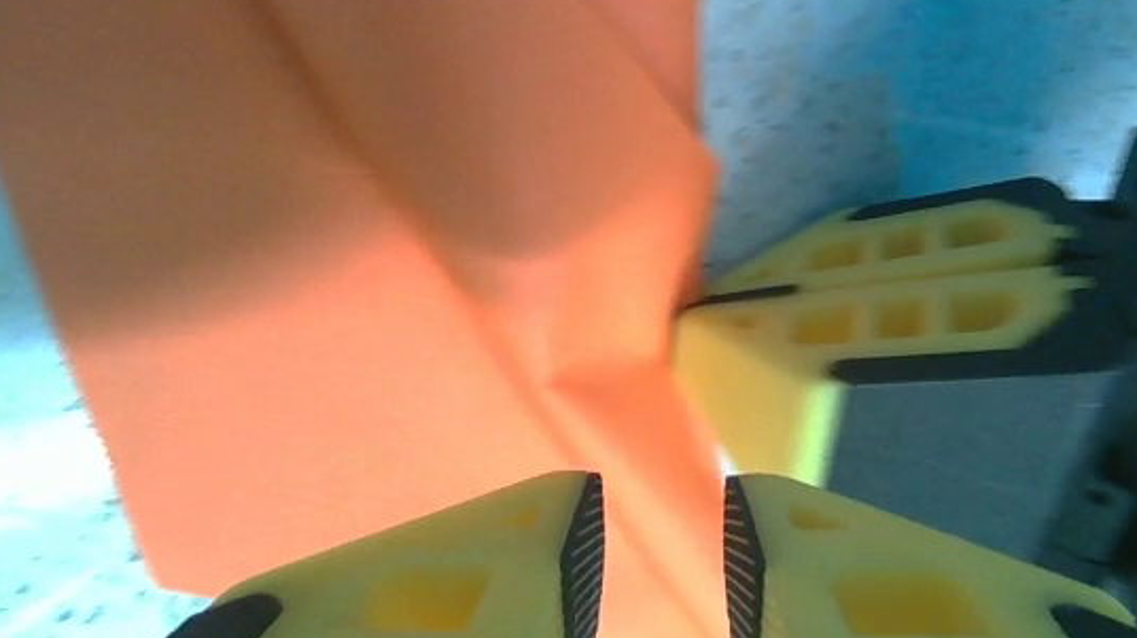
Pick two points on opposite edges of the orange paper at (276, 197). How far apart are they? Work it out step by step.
Real span ≈ 9.4 cm
Edge pixels: (15, 206), (712, 183)
Span in pixels = √((712 − 15)² + (206 − 183)²) = 697 px
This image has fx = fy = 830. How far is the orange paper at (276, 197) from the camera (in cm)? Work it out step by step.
Depth = focal length × real span ÷ span in pixels = 830 × 9.4 ÷ 697 = 11.2 cm
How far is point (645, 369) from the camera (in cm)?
14.6
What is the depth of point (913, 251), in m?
0.146
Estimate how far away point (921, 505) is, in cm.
12.1
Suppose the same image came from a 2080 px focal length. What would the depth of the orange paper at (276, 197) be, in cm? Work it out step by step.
Depth = focal length × real span ÷ span in pixels = 2080 × 9.4 ÷ 697 = 28.1 cm
